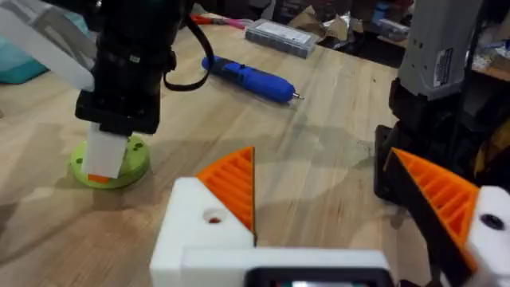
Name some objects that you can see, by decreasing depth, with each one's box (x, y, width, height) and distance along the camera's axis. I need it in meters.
- red pliers: [190, 14, 59, 15]; 0.857 m
- clear plastic case: [245, 19, 75, 39]; 0.791 m
- blue electric screwdriver: [202, 57, 102, 46]; 0.552 m
- teal bag: [0, 14, 88, 70]; 0.463 m
- green round disc: [70, 136, 80, 53]; 0.360 m

